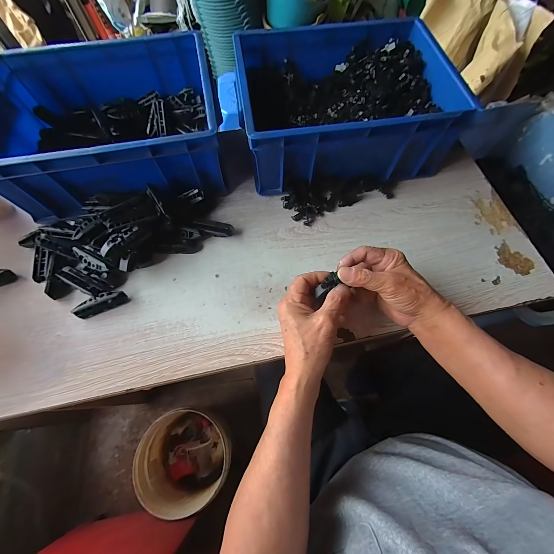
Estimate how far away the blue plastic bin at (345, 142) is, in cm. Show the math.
Edges: (239, 106), (478, 106)
Real size ≈ 42.9 cm
Size in the image = 478 - 239 = 239 px
Focal length ≈ 260 px
Depth = focal length × real size / size in the image = 260 × 42.9 / 239 = 46.7 cm
